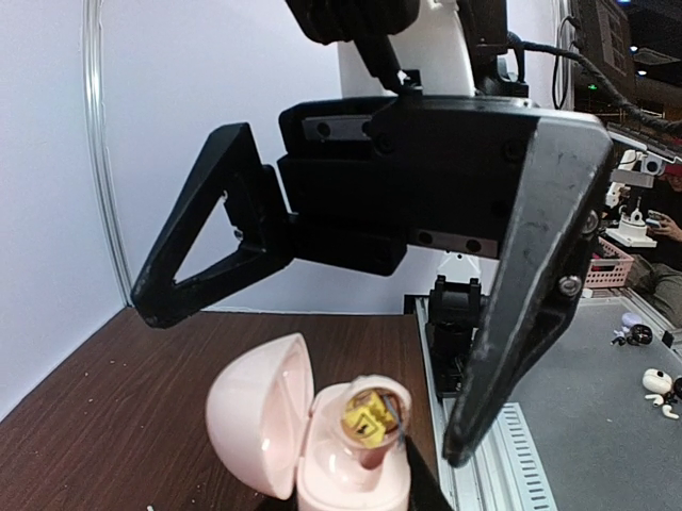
1. Is the spot at x=408, y=323 less than 35 centimetres away from where the picture was taken?
no
2. Looking at this photo, what's the depth of the spot at x=420, y=481?
7.0 centimetres
3. please estimate depth for the spot at x=51, y=243
56.9 centimetres
4. Give the depth of the spot at x=507, y=434 relative to the camera.
39.8 centimetres
5. Guess how far the spot at x=568, y=320 is from the lens.
9.2 centimetres
6. So how far is the spot at x=225, y=92 from the spot at x=420, y=481?
74.3 centimetres
7. Work out how far the spot at x=633, y=345 is from the camera's viewpoint.
52.4 centimetres
8. does the spot at x=225, y=92 exceed 100 centimetres in distance from the camera
no
